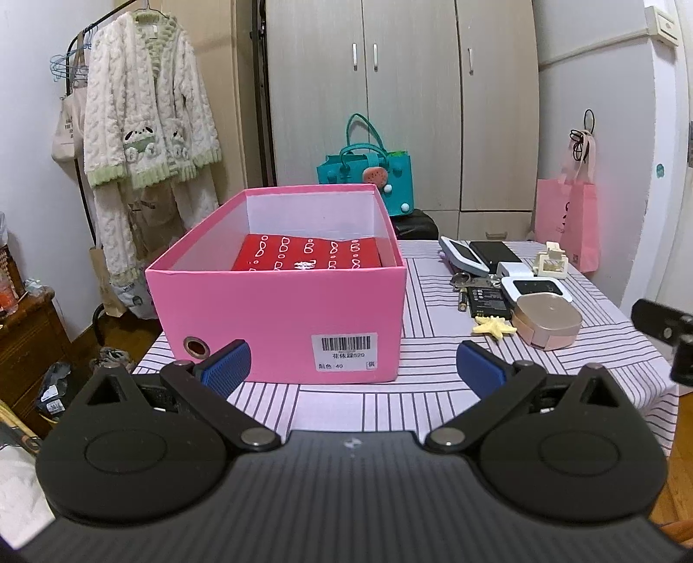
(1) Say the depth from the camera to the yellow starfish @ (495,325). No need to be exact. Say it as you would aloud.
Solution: Twelve inches.
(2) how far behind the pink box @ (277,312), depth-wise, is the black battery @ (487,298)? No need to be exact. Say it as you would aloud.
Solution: Five inches.
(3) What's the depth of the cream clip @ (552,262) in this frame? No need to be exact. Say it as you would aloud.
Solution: Sixteen inches.
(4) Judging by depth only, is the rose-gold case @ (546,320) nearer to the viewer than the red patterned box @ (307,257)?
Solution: Yes.
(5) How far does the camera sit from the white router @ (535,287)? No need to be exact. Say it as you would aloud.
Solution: Fourteen inches.
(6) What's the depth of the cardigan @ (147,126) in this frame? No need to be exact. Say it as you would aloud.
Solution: Thirty-two inches.
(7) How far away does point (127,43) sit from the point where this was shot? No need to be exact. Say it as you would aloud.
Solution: Twenty-six inches.
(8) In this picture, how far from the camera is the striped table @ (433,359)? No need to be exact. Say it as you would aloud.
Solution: Eleven inches.
